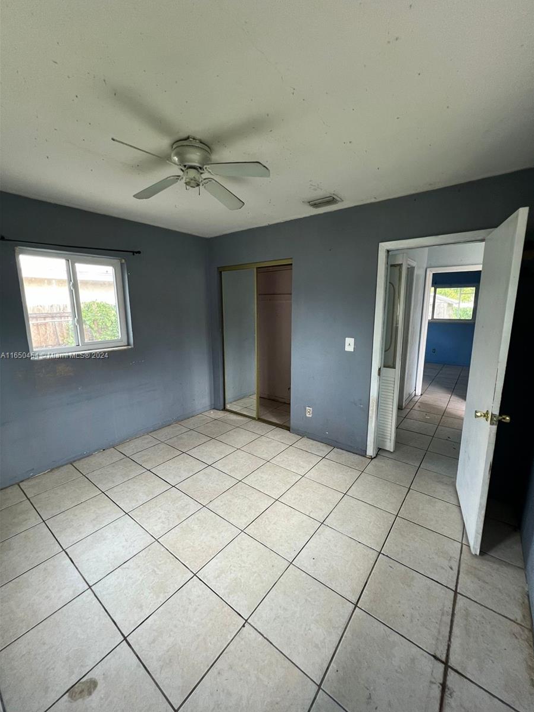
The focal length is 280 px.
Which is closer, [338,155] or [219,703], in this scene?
[219,703]

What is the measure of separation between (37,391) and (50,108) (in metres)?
2.21

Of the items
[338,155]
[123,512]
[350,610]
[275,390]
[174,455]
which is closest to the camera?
[350,610]

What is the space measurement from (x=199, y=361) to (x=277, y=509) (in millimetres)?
2403

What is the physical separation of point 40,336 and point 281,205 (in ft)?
8.32

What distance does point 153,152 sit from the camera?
1650 mm

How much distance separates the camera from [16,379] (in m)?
2.40

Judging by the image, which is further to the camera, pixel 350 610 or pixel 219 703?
pixel 350 610

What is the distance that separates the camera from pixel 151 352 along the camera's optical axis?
3.40 m

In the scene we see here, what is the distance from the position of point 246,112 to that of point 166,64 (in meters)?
0.39

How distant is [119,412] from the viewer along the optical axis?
3.16m

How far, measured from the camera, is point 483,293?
211 centimetres

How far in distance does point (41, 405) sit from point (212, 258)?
8.58 ft

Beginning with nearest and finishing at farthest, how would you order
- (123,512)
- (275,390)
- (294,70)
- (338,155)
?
(294,70) < (338,155) < (123,512) < (275,390)

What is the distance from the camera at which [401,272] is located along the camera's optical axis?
110 inches

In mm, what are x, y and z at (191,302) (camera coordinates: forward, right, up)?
(3786, -1020, 724)

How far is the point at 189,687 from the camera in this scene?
1.15 metres

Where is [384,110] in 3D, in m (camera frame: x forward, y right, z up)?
(1.31, 0.55, 1.16)

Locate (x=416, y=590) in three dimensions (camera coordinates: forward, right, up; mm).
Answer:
(1541, 828, -1302)

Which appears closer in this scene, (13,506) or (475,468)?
(475,468)

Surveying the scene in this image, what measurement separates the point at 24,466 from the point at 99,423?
0.67m

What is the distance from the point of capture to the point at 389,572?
164cm

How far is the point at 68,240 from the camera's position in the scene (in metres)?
2.62
